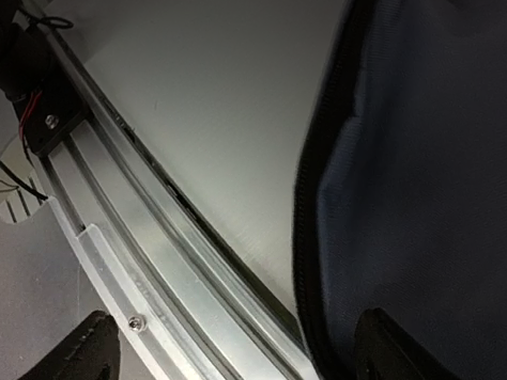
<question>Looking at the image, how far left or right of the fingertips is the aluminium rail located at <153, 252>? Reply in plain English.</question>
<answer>Approximately 64 millimetres left.</answer>
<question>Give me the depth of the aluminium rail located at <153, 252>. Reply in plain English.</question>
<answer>About 249 millimetres.</answer>
